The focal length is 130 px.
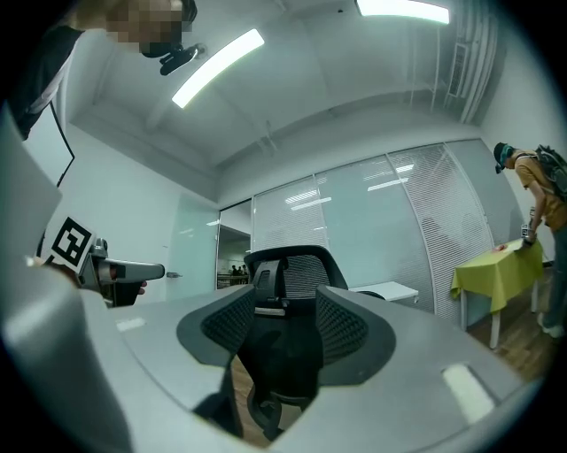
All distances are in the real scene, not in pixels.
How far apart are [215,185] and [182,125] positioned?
4.541 feet

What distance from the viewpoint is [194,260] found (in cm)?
189.8

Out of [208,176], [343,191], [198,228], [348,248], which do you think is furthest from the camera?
[208,176]

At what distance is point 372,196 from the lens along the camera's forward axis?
1376mm

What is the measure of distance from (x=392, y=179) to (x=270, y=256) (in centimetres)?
174.6

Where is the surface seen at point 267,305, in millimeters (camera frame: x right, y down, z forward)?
(-34, 180, 262)

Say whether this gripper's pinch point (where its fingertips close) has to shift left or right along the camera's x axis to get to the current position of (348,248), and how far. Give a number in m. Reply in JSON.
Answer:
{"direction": "right", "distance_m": 0.726}

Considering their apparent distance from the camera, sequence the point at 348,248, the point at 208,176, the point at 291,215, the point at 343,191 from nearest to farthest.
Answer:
the point at 348,248 < the point at 343,191 < the point at 291,215 < the point at 208,176

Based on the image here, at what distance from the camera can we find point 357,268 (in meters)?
1.280

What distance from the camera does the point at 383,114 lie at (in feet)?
4.881

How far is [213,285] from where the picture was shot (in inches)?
82.77

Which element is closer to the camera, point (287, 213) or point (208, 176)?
point (287, 213)

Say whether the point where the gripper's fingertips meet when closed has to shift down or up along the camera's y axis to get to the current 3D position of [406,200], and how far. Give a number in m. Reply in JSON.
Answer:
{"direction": "up", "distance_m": 0.309}

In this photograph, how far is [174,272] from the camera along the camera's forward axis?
156.1cm

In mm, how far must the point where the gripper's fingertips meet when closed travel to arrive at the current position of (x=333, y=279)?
287

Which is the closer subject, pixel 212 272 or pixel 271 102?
pixel 271 102

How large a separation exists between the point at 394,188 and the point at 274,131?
2.040 metres

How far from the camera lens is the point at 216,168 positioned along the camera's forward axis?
2.763 meters

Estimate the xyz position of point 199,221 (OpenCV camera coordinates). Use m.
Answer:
(-1.476, -0.026, 2.135)

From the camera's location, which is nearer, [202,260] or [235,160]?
[202,260]

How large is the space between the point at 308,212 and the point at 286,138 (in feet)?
5.151

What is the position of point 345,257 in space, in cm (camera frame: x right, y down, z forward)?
(68.6, 38.3, 136.6)

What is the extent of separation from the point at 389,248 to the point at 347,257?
0.458 meters

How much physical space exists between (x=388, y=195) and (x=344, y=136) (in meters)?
1.133

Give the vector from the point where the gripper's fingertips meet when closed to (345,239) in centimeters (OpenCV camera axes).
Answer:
(69.9, 12.9, 131.2)

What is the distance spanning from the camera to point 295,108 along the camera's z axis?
1.691 metres

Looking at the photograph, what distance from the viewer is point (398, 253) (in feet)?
3.660
